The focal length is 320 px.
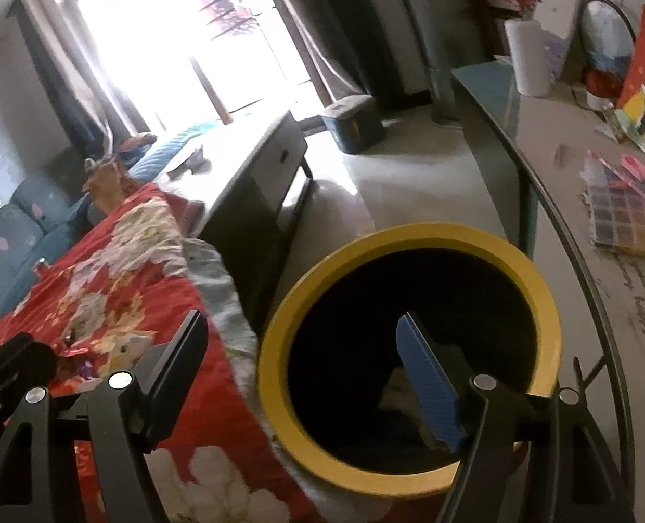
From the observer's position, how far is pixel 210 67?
6.497ft

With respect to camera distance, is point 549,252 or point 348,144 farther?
point 348,144

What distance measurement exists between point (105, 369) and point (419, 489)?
30.7 centimetres

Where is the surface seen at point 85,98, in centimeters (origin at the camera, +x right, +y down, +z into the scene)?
(-194.8, -130.8, 182.9)

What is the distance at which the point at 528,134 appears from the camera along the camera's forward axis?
0.502m

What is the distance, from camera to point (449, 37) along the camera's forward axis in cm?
116.6

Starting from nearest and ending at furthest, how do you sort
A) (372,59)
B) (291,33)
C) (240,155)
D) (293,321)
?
(293,321)
(240,155)
(372,59)
(291,33)

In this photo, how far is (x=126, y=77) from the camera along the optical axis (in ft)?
6.599

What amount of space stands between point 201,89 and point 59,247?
5.275ft

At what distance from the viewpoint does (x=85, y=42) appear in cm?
165.1

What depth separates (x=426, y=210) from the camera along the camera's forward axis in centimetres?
113.9

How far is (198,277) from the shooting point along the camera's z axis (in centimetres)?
41.3

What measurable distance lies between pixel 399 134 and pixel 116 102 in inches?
91.83

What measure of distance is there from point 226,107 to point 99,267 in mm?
2163

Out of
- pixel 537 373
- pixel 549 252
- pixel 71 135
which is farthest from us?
pixel 71 135

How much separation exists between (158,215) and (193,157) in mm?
777

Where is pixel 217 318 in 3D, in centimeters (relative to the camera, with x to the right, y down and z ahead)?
(-11.9, 6.7, 34.8)

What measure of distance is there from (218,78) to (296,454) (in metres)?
2.511

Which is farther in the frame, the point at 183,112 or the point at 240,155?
the point at 183,112

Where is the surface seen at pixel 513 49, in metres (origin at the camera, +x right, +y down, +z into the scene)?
(0.480, -0.500, 0.544)

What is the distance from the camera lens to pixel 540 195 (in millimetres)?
429

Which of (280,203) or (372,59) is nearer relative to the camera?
(280,203)

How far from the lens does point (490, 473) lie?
48mm
